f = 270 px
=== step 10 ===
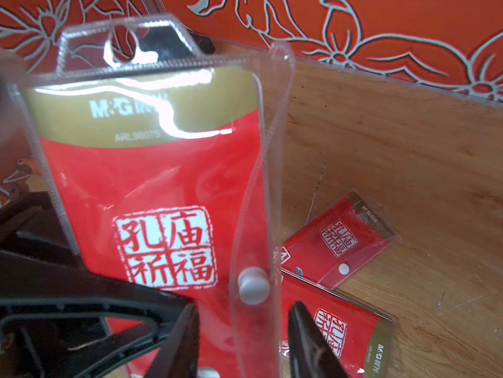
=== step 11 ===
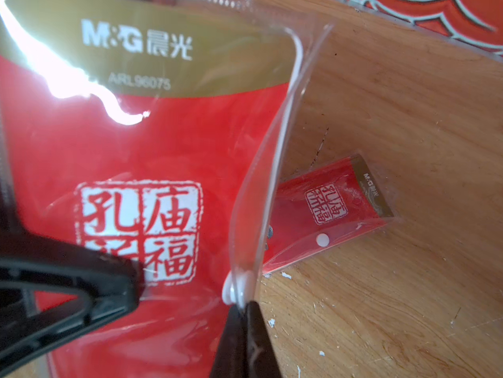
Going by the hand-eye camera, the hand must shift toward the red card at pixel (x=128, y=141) up.
